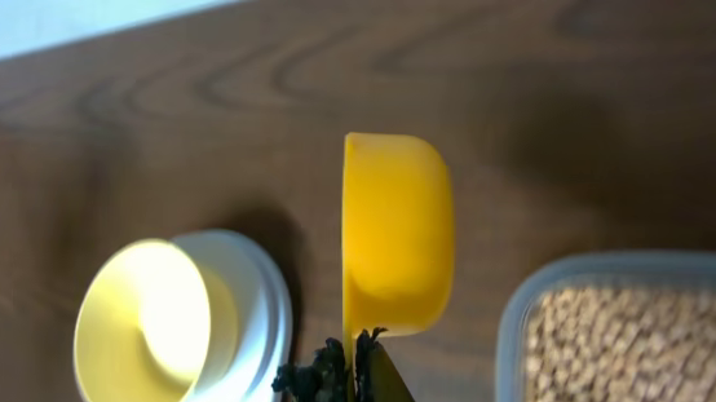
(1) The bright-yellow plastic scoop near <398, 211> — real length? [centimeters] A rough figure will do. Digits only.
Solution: 5
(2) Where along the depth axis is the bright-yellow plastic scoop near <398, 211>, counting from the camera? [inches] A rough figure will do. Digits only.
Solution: 4
